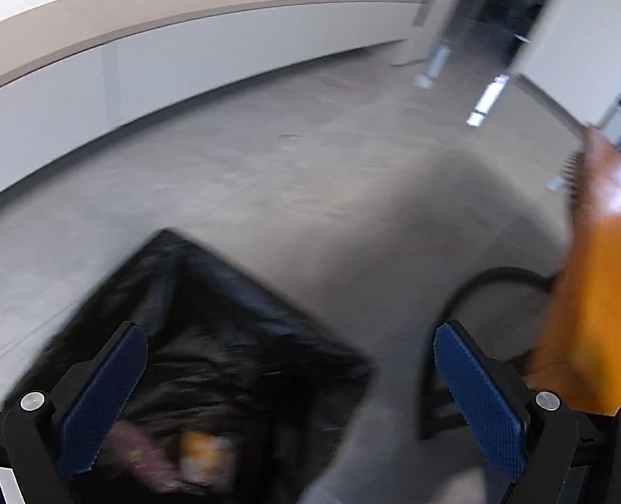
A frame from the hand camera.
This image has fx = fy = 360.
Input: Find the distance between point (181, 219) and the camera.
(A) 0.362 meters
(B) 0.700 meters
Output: B
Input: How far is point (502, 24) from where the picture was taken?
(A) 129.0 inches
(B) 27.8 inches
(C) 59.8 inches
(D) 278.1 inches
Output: A
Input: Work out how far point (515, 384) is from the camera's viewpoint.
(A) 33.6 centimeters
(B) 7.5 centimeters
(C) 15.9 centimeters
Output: B
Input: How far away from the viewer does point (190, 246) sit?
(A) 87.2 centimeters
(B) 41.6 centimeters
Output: B
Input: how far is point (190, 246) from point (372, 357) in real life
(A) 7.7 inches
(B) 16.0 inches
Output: B
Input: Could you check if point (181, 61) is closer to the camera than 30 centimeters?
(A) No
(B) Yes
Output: A
